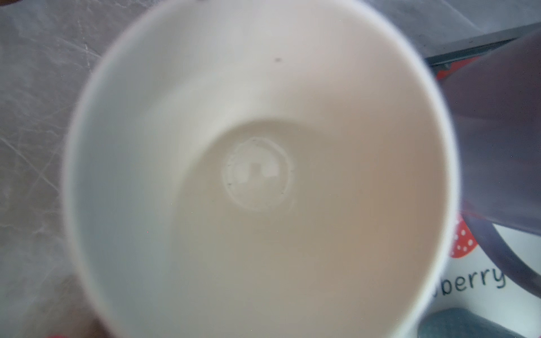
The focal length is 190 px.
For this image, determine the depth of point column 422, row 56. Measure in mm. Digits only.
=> 149
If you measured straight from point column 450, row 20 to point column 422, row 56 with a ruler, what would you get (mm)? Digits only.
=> 34
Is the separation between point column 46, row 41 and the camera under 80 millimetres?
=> Nope.
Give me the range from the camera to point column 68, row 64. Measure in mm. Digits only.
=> 145
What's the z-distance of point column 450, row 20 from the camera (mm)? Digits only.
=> 148
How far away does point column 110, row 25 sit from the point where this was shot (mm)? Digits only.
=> 145
